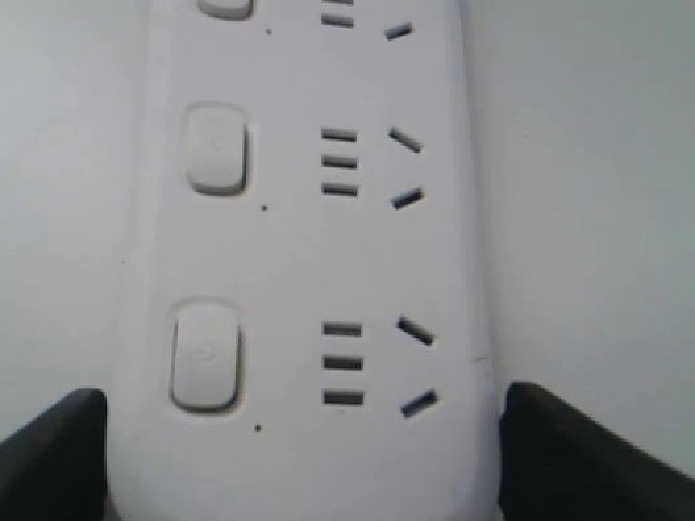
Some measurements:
What do the fingertips have to move, sideways, up/down and forward/back, to reach the power strip at (300, 263)? Round it. -> left: 0 centimetres, up: 3 centimetres, forward: 2 centimetres
